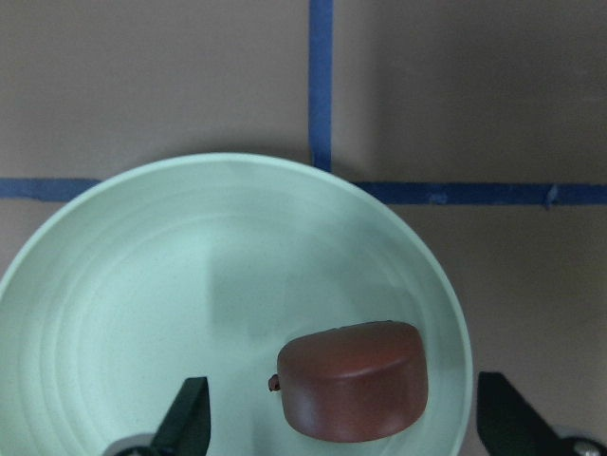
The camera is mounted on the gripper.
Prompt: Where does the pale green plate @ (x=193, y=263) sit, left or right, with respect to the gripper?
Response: Confirmed: left.

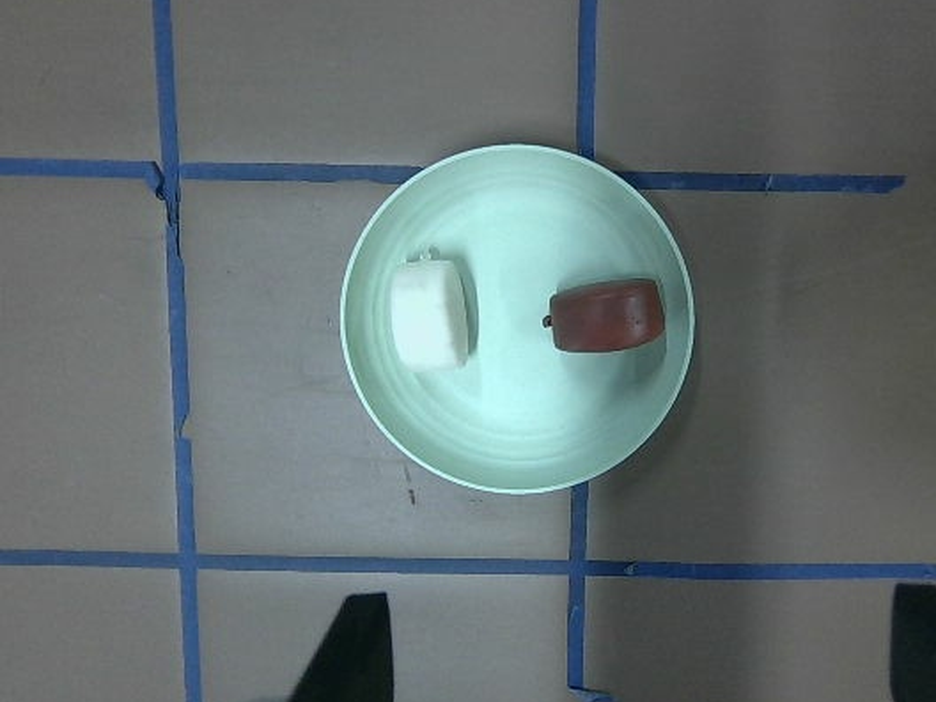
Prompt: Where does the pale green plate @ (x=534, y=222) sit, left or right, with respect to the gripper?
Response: Confirmed: left.

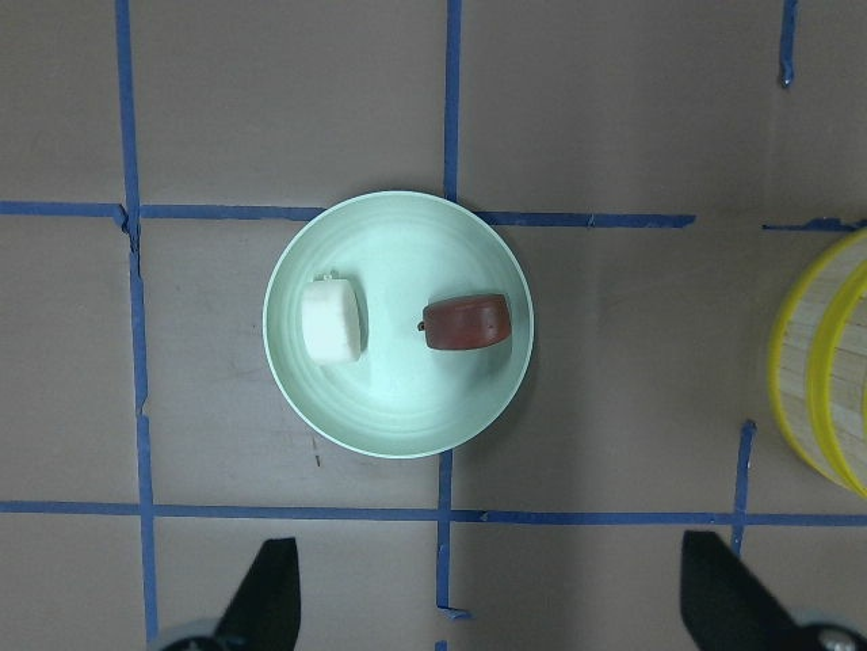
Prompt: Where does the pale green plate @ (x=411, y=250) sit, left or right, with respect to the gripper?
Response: Confirmed: left.

